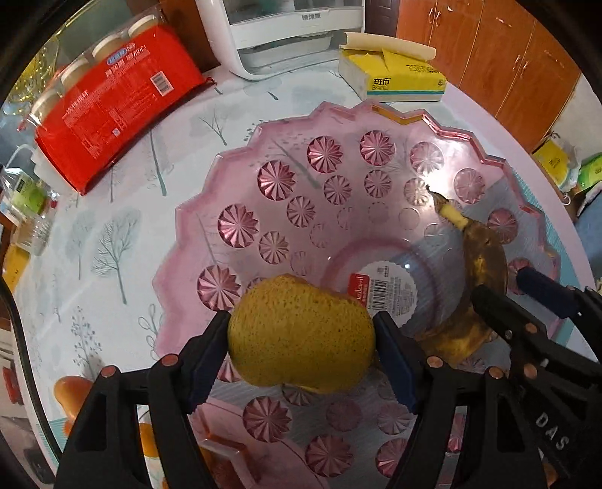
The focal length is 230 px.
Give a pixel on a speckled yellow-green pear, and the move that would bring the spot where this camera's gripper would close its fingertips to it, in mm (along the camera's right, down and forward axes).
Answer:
[301,335], offset (1, -4, -44)

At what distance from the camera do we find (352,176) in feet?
0.562

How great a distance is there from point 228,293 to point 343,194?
0.369ft

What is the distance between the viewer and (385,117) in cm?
15.0

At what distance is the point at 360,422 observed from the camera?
11.1 cm

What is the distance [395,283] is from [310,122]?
0.448 feet

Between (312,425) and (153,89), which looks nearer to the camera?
(312,425)

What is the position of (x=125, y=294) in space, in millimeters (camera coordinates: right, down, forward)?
(-177, 40, 185)

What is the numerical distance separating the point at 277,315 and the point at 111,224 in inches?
10.62

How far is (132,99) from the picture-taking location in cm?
21.5

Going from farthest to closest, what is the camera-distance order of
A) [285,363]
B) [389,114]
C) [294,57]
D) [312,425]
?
[294,57] > [389,114] > [312,425] > [285,363]

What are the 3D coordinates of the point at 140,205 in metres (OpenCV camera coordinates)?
(-0.189, -0.059, 0.222)

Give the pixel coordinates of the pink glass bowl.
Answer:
(241, 166)

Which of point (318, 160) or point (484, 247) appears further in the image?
point (318, 160)

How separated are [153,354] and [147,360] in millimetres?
11

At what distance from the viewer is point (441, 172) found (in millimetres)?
155

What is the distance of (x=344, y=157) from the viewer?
0.166 meters

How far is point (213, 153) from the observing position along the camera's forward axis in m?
0.235

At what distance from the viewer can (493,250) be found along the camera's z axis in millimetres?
120
